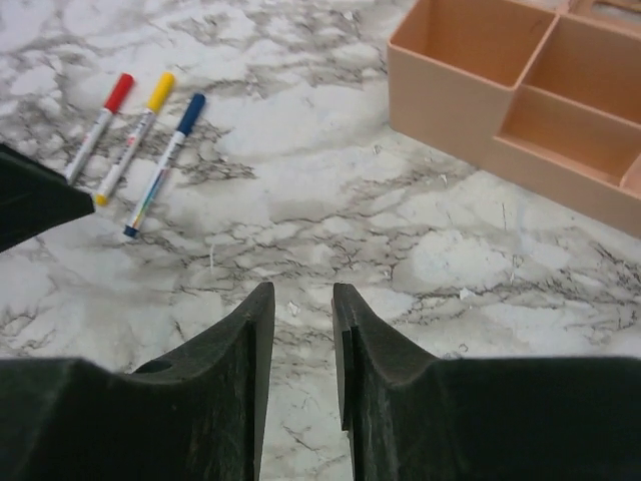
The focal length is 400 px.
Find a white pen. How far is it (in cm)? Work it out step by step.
Location: (163, 87)
Opposite edges: (98, 204), (171, 74)
Size in pixels = √((171 - 98)² + (204 - 74)²) = 149 px
Actual size ≈ 14.1 cm
Distance from the camera = focal length × actual size / size in pixels = 400 × 14.1 / 149 = 37.9 cm
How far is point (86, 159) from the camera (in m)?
0.367
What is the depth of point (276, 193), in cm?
32.3
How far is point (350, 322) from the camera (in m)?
0.101
